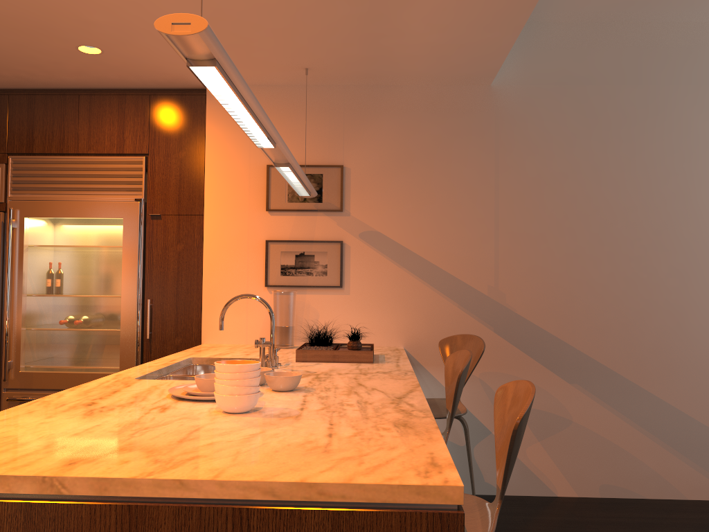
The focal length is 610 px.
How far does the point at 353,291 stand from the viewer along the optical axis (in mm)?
3918

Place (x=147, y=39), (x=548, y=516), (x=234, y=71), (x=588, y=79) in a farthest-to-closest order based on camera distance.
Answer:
(x=588, y=79) → (x=548, y=516) → (x=147, y=39) → (x=234, y=71)

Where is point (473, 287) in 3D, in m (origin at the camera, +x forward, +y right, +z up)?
(3.89, 0.76, -0.13)

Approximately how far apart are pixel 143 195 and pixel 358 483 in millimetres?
3271

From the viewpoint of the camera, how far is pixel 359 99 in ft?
13.0

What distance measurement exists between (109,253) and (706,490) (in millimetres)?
4064

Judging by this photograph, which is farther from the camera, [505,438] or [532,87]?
[532,87]

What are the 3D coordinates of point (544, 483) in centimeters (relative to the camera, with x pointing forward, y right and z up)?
(383, 119, -136)

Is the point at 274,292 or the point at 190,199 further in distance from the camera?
the point at 190,199

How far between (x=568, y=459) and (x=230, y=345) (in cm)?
223

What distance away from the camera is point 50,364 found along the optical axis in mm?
4015

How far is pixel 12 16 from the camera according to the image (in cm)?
300

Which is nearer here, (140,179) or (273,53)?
(273,53)

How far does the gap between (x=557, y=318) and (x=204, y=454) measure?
296cm

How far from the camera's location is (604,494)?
382 centimetres

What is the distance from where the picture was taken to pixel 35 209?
13.2 ft

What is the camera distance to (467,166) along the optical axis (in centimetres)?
392

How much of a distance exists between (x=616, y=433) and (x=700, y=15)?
2645mm

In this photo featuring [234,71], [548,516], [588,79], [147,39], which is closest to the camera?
[234,71]

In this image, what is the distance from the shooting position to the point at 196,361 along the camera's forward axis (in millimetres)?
3216

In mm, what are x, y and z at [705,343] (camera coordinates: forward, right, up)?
(3829, 2191, -486)

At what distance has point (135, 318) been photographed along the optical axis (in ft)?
13.1

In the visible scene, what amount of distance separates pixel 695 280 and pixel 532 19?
1.94 metres
